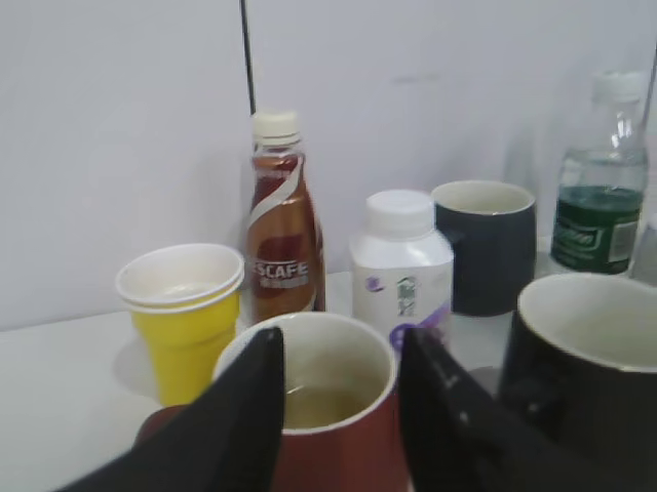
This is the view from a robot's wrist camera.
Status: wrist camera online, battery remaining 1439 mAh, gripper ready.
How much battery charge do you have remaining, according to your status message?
1439 mAh

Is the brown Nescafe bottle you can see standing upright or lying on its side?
Standing upright

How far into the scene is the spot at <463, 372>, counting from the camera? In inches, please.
roughly 3.7 inches

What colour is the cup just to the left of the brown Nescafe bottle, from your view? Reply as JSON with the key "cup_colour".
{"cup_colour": "yellow"}

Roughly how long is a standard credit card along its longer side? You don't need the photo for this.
About 8.6 cm

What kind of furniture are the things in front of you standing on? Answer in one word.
Table

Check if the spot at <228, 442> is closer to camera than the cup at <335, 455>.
yes

